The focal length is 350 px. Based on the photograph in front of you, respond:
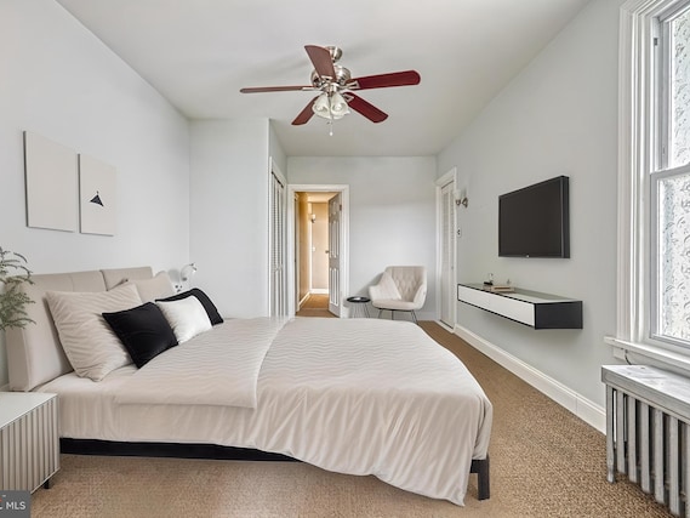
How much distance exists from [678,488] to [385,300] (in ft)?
12.5

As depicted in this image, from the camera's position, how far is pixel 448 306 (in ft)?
16.7

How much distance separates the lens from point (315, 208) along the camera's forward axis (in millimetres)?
9254

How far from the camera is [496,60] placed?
275cm

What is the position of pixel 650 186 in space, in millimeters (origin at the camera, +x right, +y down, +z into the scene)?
(1556, -371, 1845)

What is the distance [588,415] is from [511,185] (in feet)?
6.25

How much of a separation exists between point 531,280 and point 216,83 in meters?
3.11

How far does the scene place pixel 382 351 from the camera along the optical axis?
6.71ft

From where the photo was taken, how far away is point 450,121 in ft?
13.3

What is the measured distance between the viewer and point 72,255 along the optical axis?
2.14 metres

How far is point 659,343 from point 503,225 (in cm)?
163

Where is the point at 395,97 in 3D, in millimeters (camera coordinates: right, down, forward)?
(473, -1517, 3325)

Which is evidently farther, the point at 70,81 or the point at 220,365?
the point at 70,81

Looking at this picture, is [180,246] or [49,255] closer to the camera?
[49,255]

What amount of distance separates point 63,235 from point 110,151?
0.76m

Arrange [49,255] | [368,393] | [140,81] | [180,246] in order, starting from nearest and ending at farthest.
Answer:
[368,393], [49,255], [140,81], [180,246]

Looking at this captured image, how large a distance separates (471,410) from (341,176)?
446 centimetres

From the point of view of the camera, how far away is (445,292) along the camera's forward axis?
5.23 meters

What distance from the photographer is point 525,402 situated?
2543 millimetres

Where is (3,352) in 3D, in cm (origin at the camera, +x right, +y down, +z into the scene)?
(-168, 46, 167)

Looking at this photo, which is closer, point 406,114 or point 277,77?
point 277,77

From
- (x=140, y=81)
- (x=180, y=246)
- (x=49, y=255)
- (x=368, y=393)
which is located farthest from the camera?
(x=180, y=246)

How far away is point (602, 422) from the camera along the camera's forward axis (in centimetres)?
210
